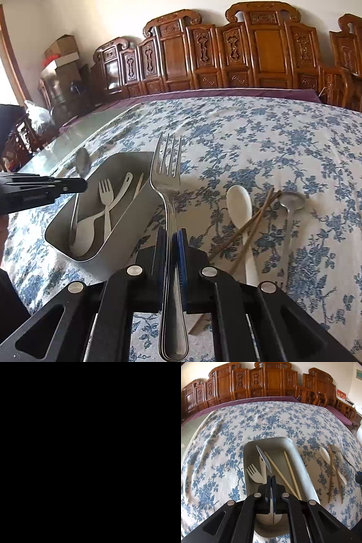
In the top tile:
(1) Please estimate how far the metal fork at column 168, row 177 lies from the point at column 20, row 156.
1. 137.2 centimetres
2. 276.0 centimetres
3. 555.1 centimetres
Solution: 1.
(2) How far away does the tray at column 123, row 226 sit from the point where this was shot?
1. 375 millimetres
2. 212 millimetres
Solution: 2.
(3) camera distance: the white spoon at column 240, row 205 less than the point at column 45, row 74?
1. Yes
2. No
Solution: 1.
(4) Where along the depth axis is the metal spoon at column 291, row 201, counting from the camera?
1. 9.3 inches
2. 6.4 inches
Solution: 1.
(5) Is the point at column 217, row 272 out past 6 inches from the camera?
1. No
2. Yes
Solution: 1.
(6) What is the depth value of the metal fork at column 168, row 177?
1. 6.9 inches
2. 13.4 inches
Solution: 1.
